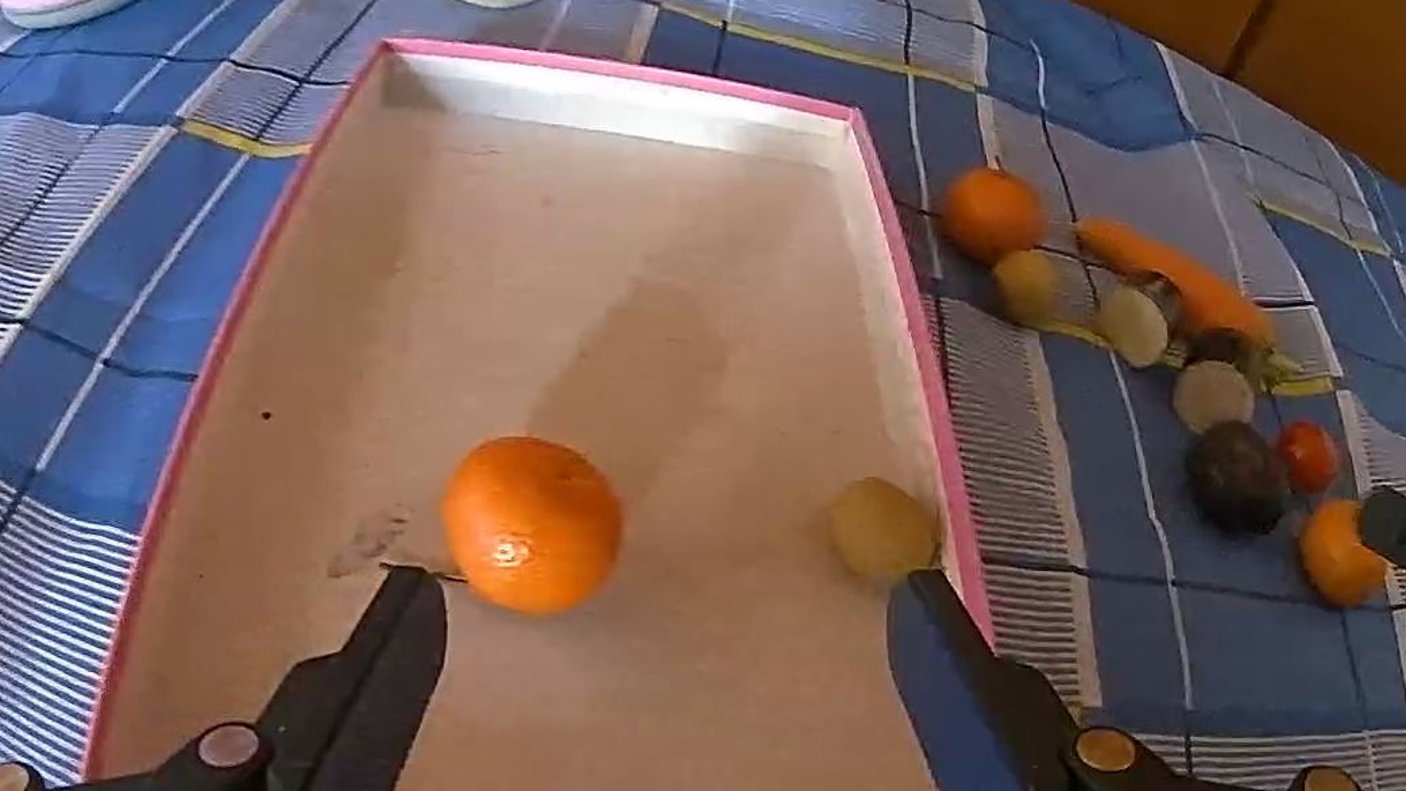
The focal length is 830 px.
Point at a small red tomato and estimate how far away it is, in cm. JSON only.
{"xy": [1309, 454], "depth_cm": 24.5}
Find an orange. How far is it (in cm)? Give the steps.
Position in the image: (533, 524)
Opposite edges: (441, 502), (620, 551)
Apparent size = sqrt((620 - 441)^2 + (551 - 502)^2) = 186 px
Real size: about 3.9 cm
Depth = focal length * real size / apparent size = 830 * 3.9 / 186 = 17.4 cm
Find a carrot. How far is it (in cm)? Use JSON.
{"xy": [1181, 271], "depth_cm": 29.9}
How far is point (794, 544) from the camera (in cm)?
21.0
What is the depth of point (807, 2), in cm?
39.6
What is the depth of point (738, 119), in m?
0.303
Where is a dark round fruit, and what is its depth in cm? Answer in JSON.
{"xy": [1239, 477], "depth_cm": 23.0}
